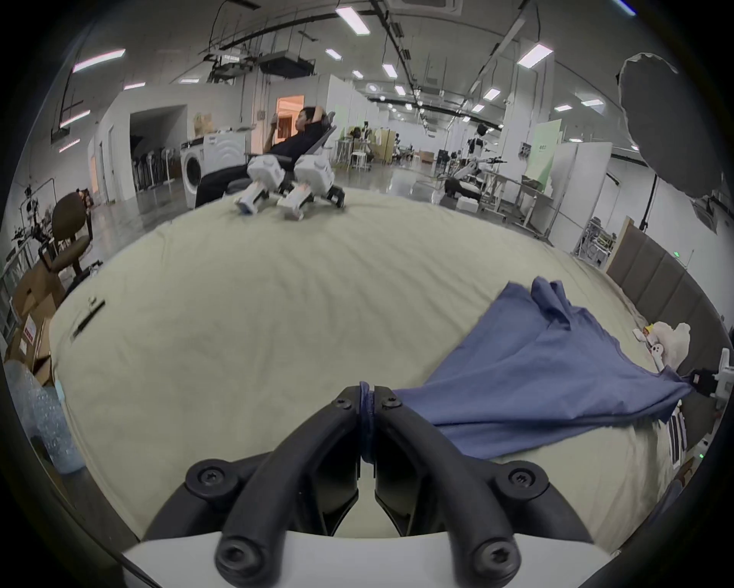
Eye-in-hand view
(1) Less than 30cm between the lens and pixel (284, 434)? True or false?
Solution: True.
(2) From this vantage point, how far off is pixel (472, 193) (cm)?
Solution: 316.5cm.
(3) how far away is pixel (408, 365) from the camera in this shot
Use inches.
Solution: 10.4in.
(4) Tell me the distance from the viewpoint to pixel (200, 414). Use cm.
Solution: 16.7cm.
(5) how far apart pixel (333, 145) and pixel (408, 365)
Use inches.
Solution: 268.8in.
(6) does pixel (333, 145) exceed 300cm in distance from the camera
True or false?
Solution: True.
